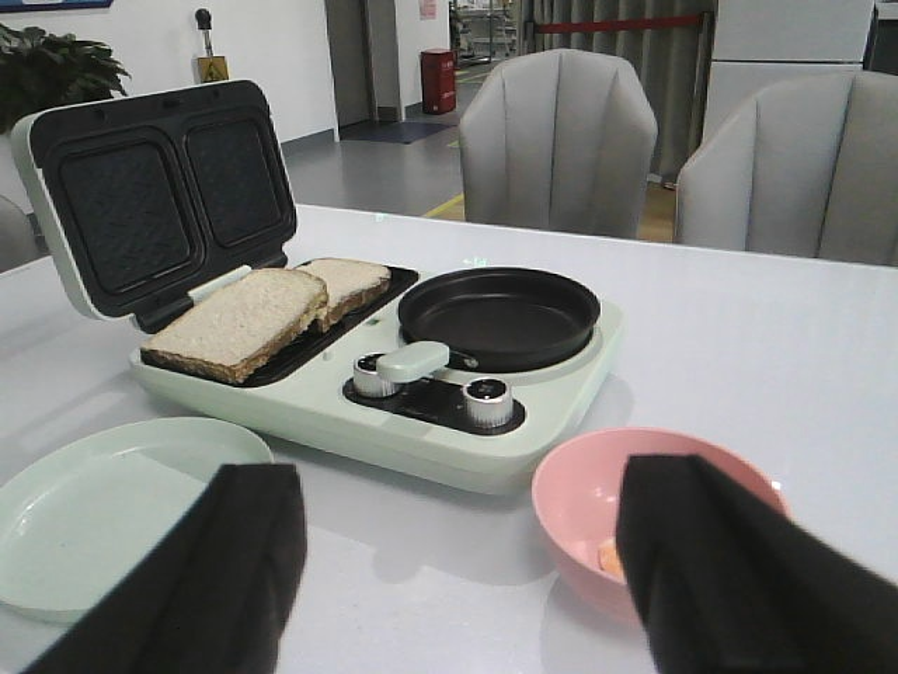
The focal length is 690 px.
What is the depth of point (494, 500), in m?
0.465
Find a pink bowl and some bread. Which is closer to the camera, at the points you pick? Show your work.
Pink bowl: pixel (575, 487), depth ≈ 41.6 cm
Bread: pixel (229, 336), depth ≈ 53.7 cm
Comparison: 41.6 < 53.7
Answer: pink bowl
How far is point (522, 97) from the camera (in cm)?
179.9
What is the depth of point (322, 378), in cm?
50.6
